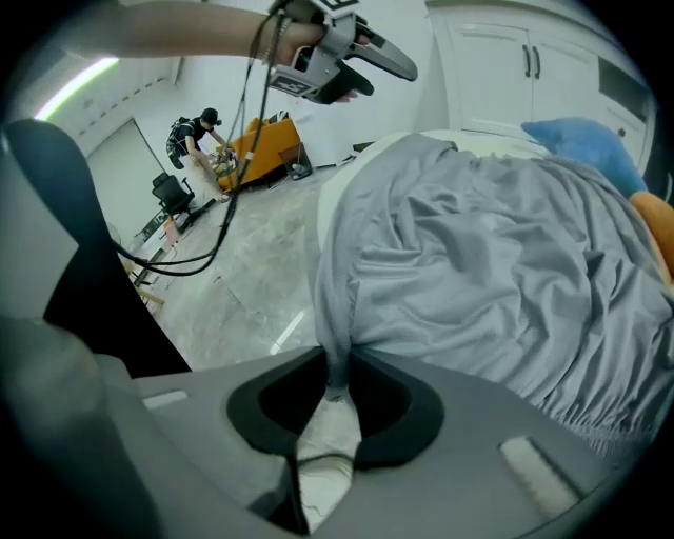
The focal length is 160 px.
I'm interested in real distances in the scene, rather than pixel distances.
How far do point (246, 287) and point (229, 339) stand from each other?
0.606ft

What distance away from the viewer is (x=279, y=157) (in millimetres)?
1185

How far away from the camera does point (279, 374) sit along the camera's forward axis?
63 mm

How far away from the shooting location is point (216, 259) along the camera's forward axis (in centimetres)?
75.2

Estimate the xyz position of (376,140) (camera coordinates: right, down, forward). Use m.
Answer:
(0.300, -1.017, 1.021)

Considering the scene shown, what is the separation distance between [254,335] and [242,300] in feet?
0.50

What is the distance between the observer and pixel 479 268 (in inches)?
3.86

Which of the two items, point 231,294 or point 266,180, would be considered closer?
point 231,294

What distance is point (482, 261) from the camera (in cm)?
9.7

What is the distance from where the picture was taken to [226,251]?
764mm

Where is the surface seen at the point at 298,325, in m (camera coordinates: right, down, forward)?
(-0.094, 0.133, 0.363)

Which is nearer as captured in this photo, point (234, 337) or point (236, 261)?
point (234, 337)

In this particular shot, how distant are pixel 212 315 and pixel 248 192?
1.69 m

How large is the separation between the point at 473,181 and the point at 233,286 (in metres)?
0.71

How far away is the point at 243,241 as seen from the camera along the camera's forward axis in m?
0.76

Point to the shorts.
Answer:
(495,253)

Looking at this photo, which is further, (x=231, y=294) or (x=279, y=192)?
(x=279, y=192)

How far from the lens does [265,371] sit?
6.4 cm
